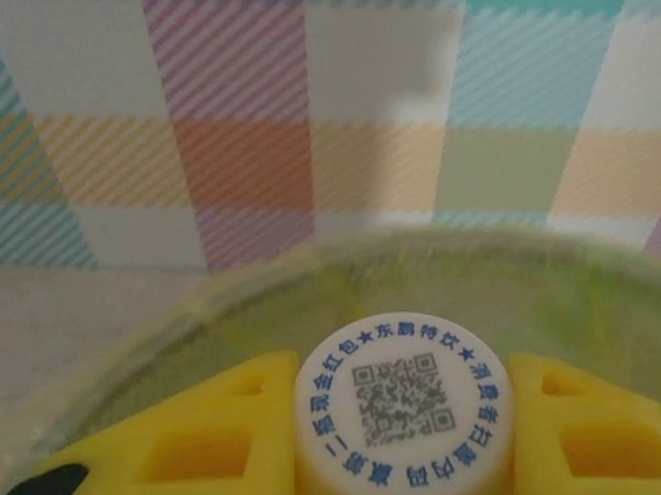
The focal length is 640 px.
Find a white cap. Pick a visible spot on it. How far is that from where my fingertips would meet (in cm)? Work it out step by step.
Where the fingertips would meet: pixel (405, 394), depth ≈ 9.3 cm
White cap: pixel (403, 409), depth ≈ 7.4 cm
Ahead = object depth - fingertip depth = 7.4 - 9.3 = -1.9 cm
Right of the fingertips ≈ 0.0 cm
Down from the fingertips ≈ -0.5 cm
Total distance = sqrt(ahead^2 + right^2 + down^2) = sqrt((-1.9)^2 + 0.0^2 + (-0.5)^2) = 2.0 cm
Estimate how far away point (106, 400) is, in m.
0.163
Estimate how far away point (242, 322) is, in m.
0.188
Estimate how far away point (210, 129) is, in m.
0.408
